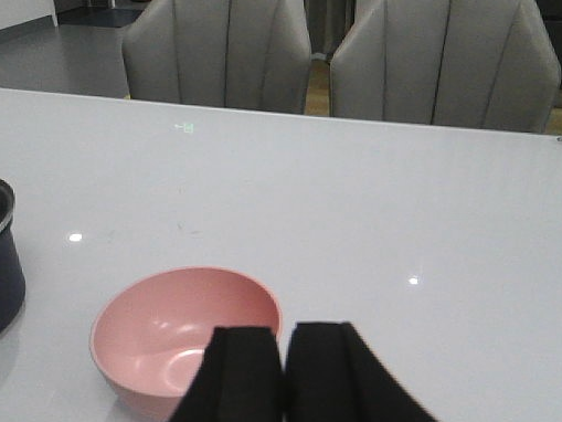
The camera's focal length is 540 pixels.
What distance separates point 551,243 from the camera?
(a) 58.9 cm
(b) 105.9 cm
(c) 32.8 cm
(a) 58.9 cm
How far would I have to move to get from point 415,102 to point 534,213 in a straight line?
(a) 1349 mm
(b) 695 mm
(b) 695 mm
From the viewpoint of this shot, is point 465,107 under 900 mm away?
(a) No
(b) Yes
(a) No
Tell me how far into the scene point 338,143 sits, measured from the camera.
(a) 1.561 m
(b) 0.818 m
(b) 0.818 m
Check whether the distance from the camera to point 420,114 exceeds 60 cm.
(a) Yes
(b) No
(a) Yes
